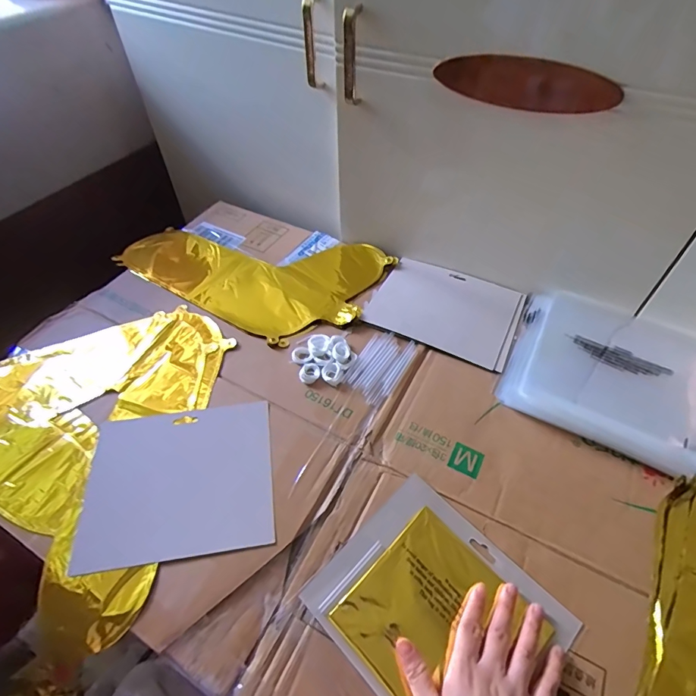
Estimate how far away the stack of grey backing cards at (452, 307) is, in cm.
62.0
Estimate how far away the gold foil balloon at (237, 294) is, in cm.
69.0
